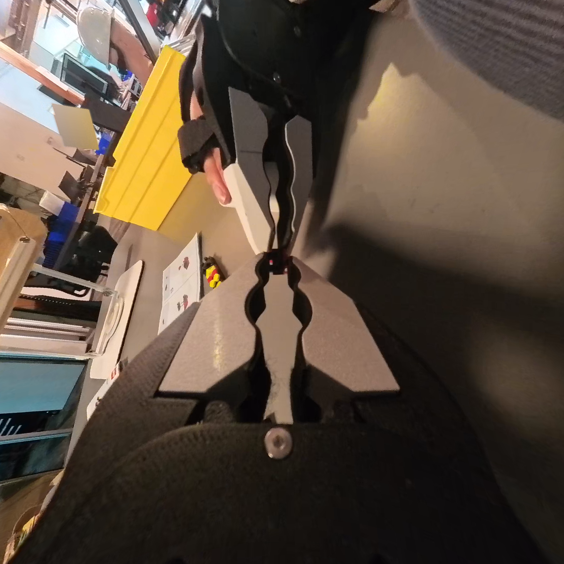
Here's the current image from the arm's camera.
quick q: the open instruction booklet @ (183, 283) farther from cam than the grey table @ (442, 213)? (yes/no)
Yes
